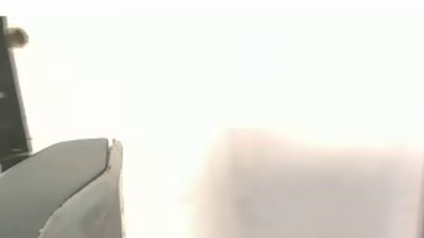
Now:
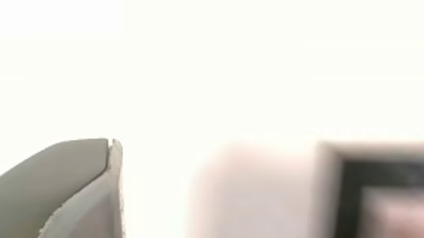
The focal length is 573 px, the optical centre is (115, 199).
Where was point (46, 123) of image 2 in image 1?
[161, 84]
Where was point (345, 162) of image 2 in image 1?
out of view
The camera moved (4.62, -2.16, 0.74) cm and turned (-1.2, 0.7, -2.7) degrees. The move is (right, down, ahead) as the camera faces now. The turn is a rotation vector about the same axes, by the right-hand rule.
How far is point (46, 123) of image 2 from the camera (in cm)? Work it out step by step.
Same point in image 1: (161, 84)
Lens distortion: small
Without the rotation = (161, 84) rotated by (1.2, -0.7, 2.7) degrees = (160, 74)
Parallax in x = 160 - 46 = 114 px
Pixels from centre = 160 - 115 = 45 px
Depth = (focal length · move right - pixels from centre · move ahead) / parallax = (573 · 4.62 - 45 · 0.74) / 114 = (2647.26 - 33.3) / 114 = 2613.96 / 114 = 22.9 cm
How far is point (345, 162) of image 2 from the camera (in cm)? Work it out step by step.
Same point in image 1: out of view, so can't triangulate
Depth by eye ≈ 20.8 cm
